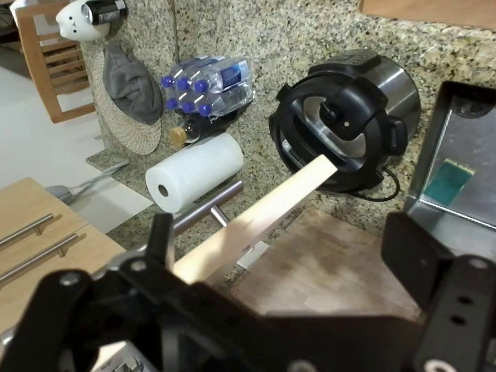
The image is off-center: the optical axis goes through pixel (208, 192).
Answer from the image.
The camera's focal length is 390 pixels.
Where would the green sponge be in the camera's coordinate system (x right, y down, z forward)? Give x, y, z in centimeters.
(61.6, -3.8, 98.3)

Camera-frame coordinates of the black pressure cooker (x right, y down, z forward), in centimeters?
(23.6, -12.7, 66.5)

